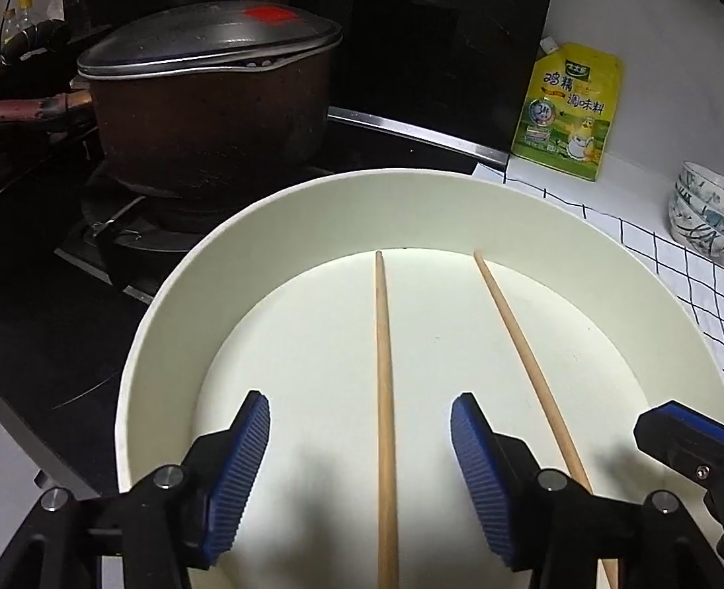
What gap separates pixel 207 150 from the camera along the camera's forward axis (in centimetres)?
21.7

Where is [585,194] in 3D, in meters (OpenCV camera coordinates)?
(0.278, -0.124, 0.439)

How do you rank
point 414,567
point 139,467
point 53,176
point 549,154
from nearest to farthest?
point 139,467, point 414,567, point 53,176, point 549,154

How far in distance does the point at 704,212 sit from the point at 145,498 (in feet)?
1.751

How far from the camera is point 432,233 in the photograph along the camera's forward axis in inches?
10.60

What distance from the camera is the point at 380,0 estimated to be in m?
0.387

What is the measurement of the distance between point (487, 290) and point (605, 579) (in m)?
0.189

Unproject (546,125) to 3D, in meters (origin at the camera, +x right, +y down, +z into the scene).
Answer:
(0.237, -0.217, 0.450)

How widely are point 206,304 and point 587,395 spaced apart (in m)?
0.216

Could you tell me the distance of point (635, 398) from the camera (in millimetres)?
207

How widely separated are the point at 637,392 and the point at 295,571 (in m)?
0.222

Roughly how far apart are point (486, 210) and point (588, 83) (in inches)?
13.36

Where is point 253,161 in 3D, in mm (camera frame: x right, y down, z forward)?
(-67, -82, 235)

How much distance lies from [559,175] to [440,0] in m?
0.265

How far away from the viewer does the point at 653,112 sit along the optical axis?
398 mm

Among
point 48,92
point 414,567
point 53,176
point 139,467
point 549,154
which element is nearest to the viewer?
point 139,467

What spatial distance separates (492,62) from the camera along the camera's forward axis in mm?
393

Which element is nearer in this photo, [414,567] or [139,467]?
[139,467]

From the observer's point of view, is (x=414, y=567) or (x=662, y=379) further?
(x=662, y=379)

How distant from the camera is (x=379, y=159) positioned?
431 mm

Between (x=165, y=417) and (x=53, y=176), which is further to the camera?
(x=53, y=176)

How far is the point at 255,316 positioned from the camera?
0.731ft

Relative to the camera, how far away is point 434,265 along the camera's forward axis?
0.874ft
